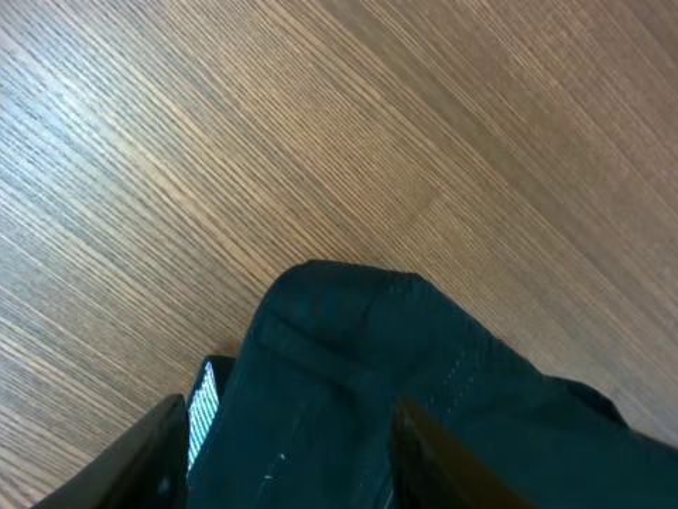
To center on the dark cloth seen at (359,340), the arm must translate right.
The z-distance from the camera to the dark cloth seen at (359,340) is 8.6 in.
